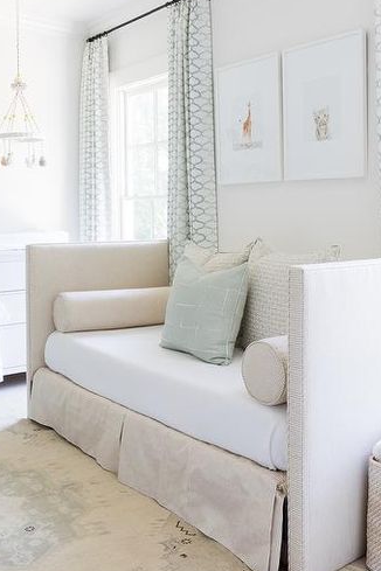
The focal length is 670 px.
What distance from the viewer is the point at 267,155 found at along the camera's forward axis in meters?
3.43

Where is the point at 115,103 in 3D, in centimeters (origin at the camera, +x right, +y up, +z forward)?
(-54, 130, 472)

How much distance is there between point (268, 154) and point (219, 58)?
0.72 meters

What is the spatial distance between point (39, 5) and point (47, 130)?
85 cm

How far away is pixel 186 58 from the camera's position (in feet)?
12.4

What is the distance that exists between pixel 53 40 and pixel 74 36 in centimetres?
18

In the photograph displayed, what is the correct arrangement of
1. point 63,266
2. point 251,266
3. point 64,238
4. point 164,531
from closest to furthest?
point 164,531 < point 251,266 < point 63,266 < point 64,238

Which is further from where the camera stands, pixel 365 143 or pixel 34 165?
pixel 34 165

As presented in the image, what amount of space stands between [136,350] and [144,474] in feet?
1.77

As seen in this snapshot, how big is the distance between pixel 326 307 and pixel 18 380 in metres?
2.92

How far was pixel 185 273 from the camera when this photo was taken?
290 cm

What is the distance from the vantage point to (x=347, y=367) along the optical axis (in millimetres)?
1885

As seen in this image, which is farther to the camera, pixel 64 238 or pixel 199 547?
pixel 64 238

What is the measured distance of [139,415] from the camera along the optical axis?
2527 mm

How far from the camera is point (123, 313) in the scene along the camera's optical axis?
10.8 feet

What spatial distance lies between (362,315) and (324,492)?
506 mm

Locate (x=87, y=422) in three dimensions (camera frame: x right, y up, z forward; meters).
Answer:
(-0.44, -0.58, 2.83)

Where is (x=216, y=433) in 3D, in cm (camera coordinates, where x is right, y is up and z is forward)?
(8, -47, 210)

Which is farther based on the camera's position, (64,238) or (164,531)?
(64,238)

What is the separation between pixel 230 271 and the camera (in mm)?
2711

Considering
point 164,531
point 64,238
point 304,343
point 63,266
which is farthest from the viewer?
point 64,238

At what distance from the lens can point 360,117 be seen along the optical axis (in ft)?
9.61

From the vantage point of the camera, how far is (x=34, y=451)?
2.93 m
